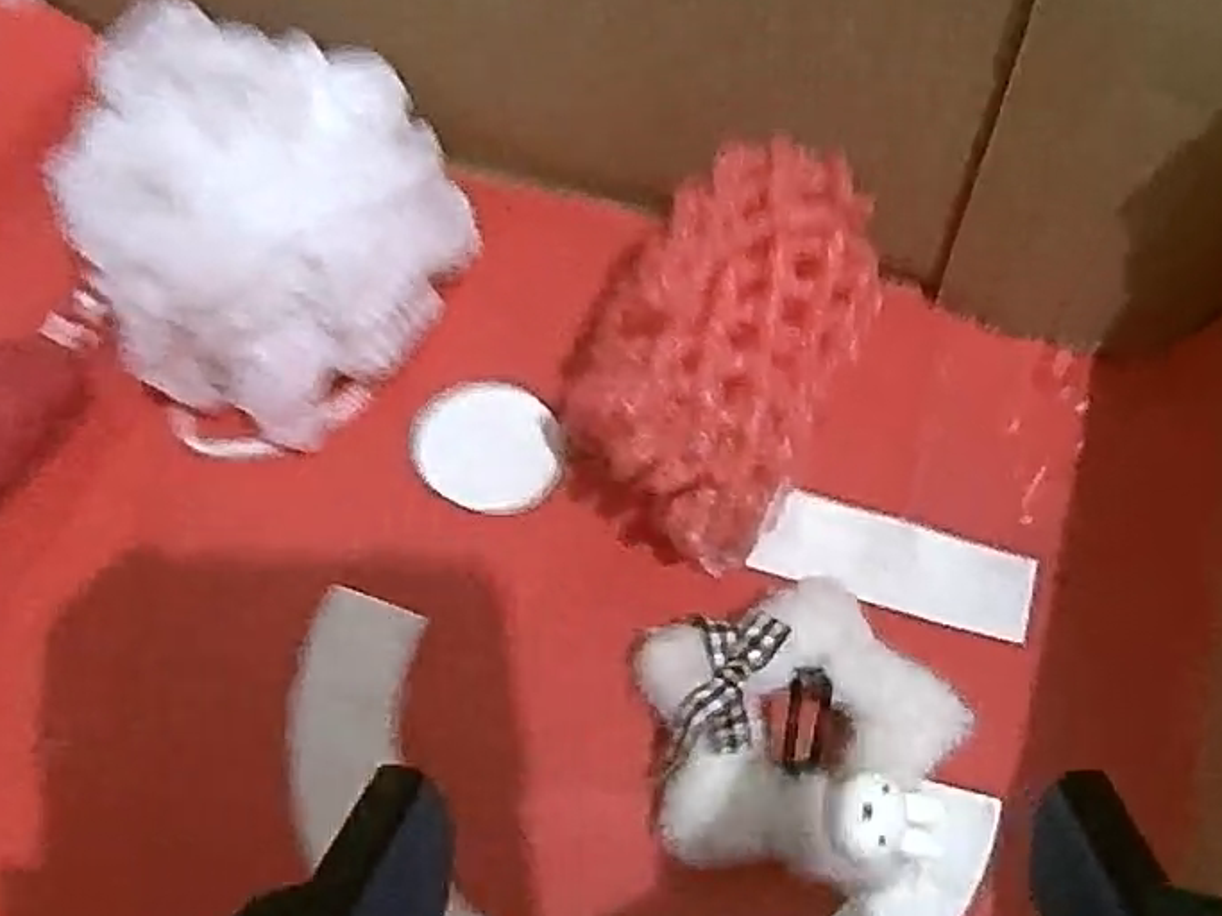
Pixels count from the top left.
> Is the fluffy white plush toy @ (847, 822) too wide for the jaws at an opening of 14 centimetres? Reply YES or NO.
NO
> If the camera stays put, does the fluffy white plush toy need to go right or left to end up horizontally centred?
left
